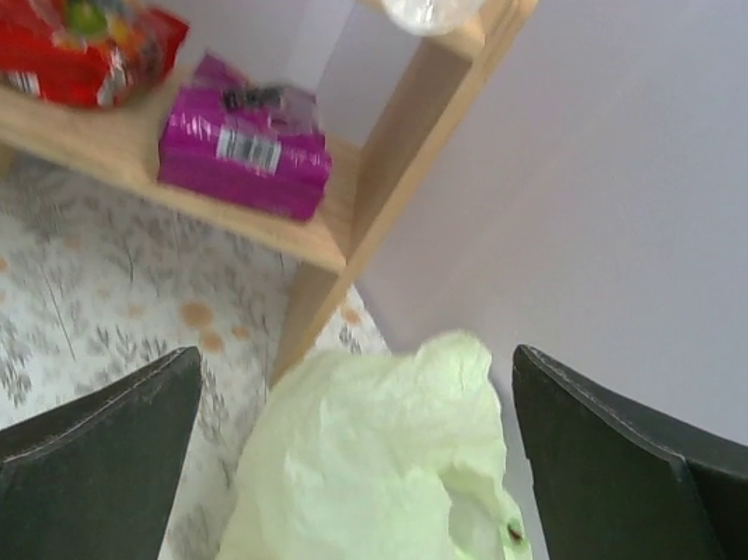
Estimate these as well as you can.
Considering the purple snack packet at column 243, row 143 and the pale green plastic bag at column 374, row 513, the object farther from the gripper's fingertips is the purple snack packet.
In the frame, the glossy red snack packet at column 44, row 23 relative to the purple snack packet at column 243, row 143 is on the left.
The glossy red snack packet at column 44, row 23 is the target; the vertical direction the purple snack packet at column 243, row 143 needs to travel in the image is up.
